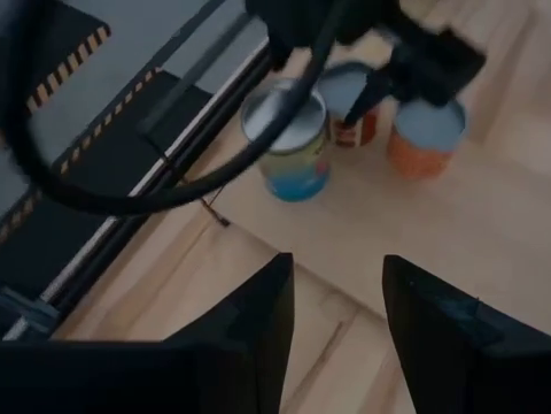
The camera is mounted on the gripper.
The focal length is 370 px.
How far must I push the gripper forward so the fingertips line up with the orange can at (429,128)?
Projected onto the approach axis, the distance from the fingertips to the orange can at (429,128) comes to 22.9 centimetres.
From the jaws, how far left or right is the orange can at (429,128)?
Centering the tool tip on the orange can at (429,128) calls for a sideways translation of 9.1 centimetres right.
